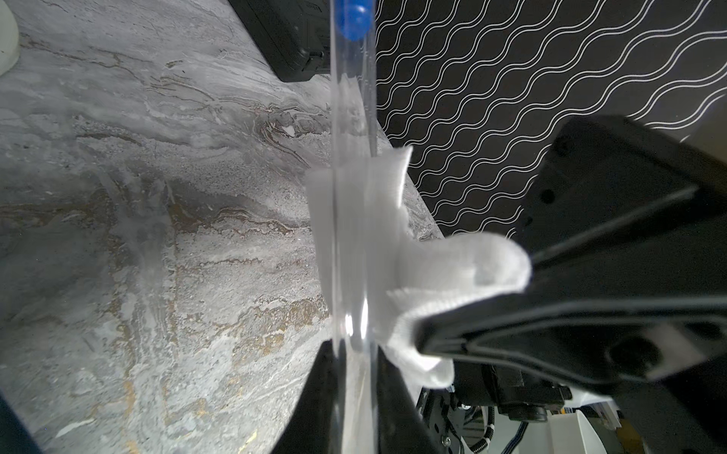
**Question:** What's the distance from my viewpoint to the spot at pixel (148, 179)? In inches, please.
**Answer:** Maybe 8.7 inches.

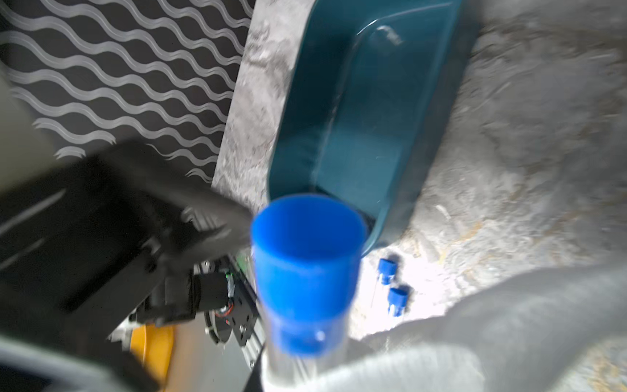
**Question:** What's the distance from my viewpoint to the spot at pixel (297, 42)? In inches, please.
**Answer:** Maybe 15.5 inches.

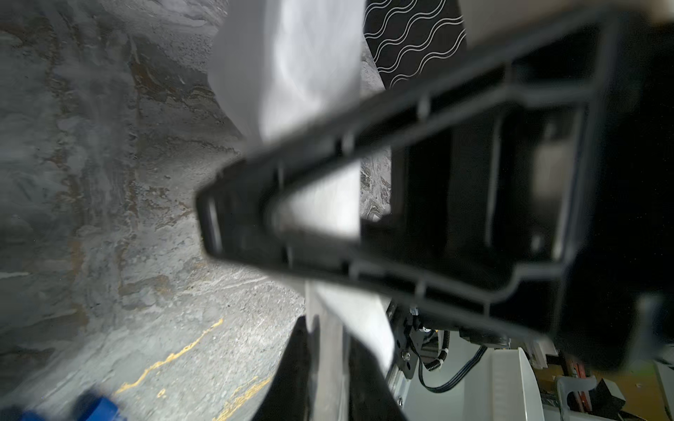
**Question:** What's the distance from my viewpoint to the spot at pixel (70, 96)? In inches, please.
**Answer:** Maybe 5.8 inches.

